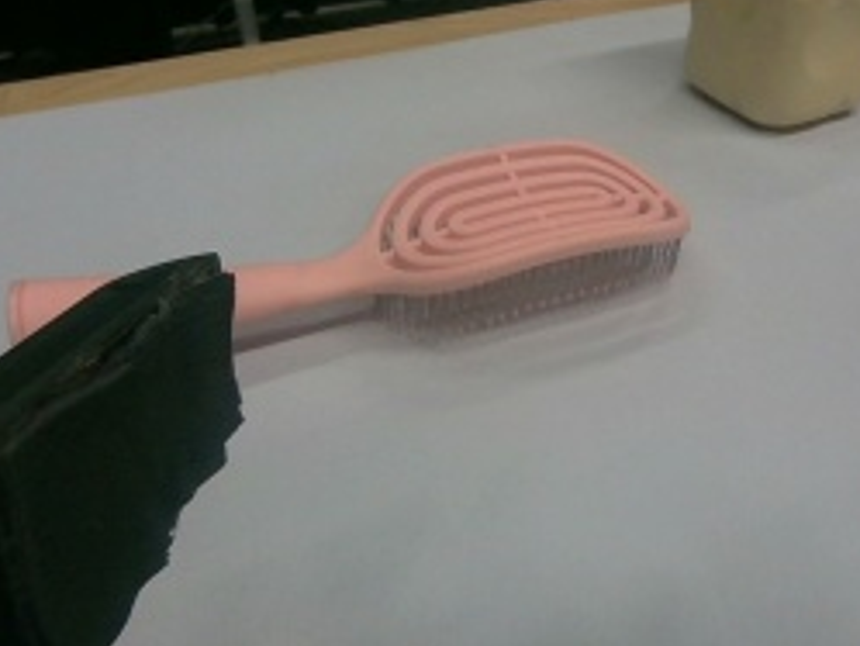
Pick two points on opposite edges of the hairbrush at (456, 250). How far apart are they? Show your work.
Physical span ~ 6.5 cm
Endpoints: (434, 164), (478, 331)
Span in the image = sqrt((478 - 434)**2 + (331 - 164)**2) = 173 px
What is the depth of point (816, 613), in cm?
18.4
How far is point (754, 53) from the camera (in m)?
0.366
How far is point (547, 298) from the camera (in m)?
0.272
